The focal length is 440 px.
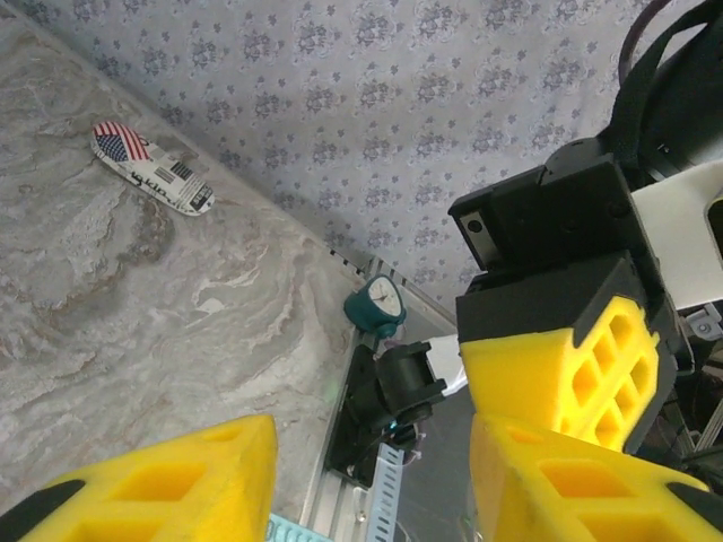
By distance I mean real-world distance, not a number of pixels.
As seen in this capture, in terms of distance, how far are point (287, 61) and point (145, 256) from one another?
35.2 centimetres

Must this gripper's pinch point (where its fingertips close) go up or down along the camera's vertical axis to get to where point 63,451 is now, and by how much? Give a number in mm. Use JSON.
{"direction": "down", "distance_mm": 120}

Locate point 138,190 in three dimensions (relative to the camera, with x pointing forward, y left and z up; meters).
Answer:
(0.574, 0.298, 0.106)

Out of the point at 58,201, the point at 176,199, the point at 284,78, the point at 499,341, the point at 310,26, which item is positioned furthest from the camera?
the point at 284,78

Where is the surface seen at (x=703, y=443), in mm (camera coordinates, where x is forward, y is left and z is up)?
(2660, -2040, -1041)

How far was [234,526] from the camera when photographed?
6.8 cm

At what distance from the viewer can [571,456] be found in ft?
0.23

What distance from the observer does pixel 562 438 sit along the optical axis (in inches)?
3.01

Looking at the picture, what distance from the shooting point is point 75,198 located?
20.14 inches

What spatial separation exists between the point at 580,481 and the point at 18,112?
678mm

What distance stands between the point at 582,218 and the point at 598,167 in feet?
0.06

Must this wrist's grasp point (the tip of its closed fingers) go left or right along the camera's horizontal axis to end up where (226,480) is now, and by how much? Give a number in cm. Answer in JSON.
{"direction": "left", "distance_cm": 2.2}

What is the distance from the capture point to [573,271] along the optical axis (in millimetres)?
144

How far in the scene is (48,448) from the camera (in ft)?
1.22

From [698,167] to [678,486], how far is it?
0.419 ft

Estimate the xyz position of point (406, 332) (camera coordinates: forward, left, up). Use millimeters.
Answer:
(777, -68, -106)

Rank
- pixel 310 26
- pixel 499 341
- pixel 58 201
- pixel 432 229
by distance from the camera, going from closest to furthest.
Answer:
1. pixel 499 341
2. pixel 58 201
3. pixel 310 26
4. pixel 432 229

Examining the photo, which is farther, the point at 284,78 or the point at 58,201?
the point at 284,78

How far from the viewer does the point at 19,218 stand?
0.46 meters

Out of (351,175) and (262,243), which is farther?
(351,175)

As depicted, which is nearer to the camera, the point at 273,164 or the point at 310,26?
the point at 310,26

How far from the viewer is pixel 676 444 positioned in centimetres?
274.3

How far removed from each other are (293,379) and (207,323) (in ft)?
0.42

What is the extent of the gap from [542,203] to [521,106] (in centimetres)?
54.7

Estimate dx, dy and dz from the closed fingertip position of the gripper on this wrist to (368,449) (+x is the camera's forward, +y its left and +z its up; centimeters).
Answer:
(48.2, -0.1, -19.7)

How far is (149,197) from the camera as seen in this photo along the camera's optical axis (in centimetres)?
58.0

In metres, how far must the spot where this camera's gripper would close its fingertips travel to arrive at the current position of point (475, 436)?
0.02
